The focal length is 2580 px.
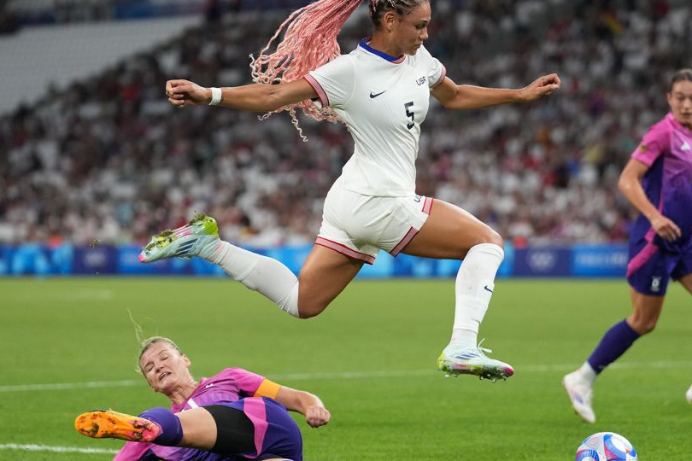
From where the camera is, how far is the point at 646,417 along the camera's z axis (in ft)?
61.8

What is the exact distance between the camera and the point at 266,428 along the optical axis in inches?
484

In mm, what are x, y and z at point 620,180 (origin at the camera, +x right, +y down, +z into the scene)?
(2003, -365, 18754)

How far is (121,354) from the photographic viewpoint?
2896 cm

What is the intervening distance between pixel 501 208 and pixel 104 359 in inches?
1579

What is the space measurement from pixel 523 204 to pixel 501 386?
1719 inches

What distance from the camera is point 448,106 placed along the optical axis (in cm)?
1533

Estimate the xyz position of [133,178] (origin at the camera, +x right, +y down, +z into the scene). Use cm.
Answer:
(-655, -160, 7963)

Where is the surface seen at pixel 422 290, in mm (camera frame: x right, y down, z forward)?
(1601, 1261, 53911)

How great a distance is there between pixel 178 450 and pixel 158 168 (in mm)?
67485

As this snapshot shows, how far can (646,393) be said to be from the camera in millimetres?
21717

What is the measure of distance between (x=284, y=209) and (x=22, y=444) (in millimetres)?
55585

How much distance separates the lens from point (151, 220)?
7511 cm

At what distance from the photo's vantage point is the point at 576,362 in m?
26.7

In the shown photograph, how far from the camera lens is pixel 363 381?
2377cm

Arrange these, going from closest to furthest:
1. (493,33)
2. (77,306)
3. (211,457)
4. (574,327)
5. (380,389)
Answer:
1. (211,457)
2. (380,389)
3. (574,327)
4. (77,306)
5. (493,33)

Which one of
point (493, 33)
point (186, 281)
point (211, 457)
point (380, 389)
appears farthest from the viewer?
point (493, 33)

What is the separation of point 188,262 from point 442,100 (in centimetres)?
5416

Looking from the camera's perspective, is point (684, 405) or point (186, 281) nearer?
point (684, 405)

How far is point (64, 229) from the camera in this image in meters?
76.2

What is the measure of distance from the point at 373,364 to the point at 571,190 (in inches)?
1569

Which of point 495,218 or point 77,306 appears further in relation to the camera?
point 495,218

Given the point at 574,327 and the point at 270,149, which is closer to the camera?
the point at 574,327
